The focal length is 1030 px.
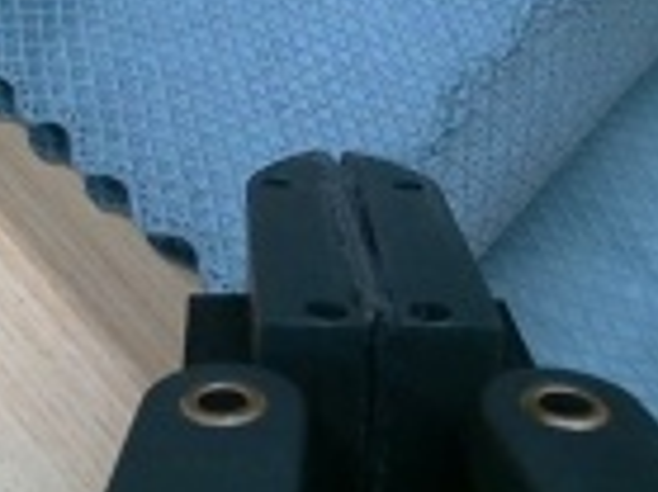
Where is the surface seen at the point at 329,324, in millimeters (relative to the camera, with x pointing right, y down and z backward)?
(0, 6, -76)

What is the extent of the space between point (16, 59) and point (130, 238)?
0.034 m

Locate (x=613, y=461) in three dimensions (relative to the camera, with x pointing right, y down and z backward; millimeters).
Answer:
(18, 13, -67)

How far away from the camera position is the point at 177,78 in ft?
0.379

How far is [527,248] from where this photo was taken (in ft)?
0.455

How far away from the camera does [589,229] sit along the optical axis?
140 mm

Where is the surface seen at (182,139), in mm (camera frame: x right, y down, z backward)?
(-16, -12, -112)

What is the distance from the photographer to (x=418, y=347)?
0.250 feet

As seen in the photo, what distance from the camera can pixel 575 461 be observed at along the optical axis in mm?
67

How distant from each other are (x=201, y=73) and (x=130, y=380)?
1.70 inches

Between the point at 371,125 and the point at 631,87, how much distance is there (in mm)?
64

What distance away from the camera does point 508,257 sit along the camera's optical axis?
0.454ft

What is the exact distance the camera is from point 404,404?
3.02 inches

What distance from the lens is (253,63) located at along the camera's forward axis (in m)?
0.117

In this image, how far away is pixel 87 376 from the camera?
5.30 inches
